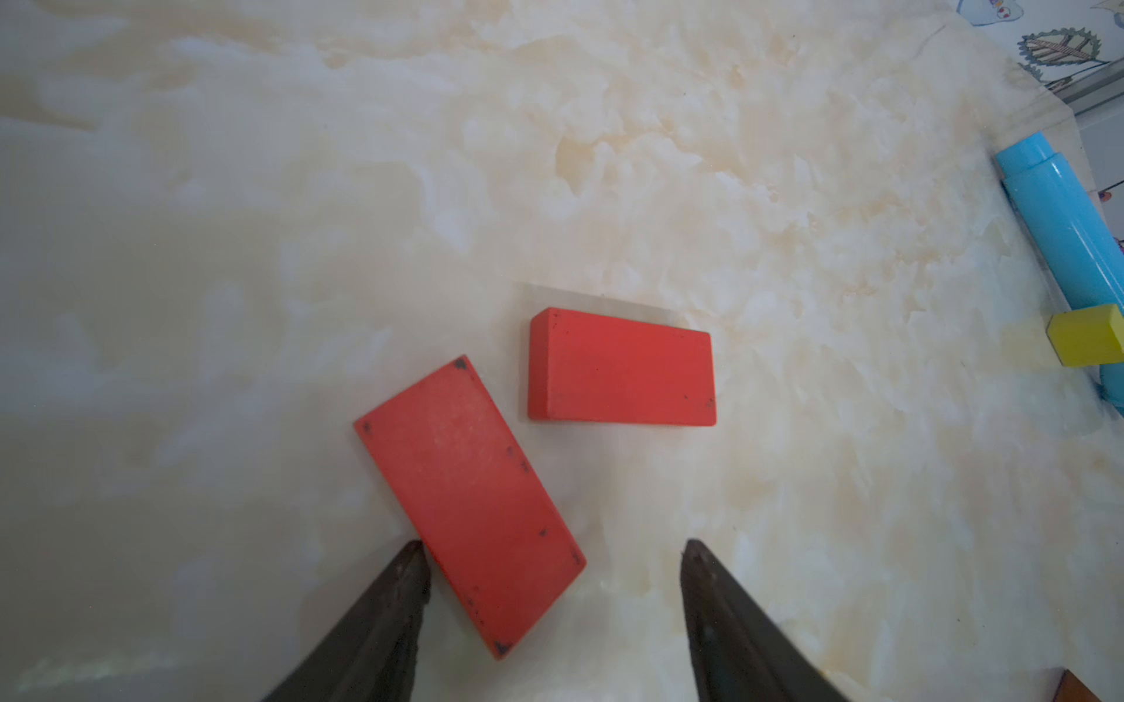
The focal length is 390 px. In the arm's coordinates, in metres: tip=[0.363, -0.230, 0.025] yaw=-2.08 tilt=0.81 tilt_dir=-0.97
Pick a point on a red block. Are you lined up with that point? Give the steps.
Red block: pixel (446, 454)
Spot straight below the gripper: (553, 562)
Offset right in the image ≈ -0.028 m
Offset up in the image ≈ 0.025 m
Image right, in the arm's axes = (cos(yaw), sin(yaw)) = (cos(-2.08), sin(-2.08)) = (-0.487, -0.873)
Image up, in the arm's axes = (-sin(yaw), cos(yaw)) = (0.873, -0.487)
Move = offset right × image right + offset up × image up = -0.028 × (-0.487, -0.873) + 0.025 × (0.873, -0.487) = (0.035, 0.012) m
Target = tip + move = (0.363, -0.230) + (0.035, 0.012) = (0.398, -0.218) m
Length of the move = √(0.035² + 0.012²) = 0.037 m
Lined up (within 0.02 m)? 0.037 ≥ 0.02, so no
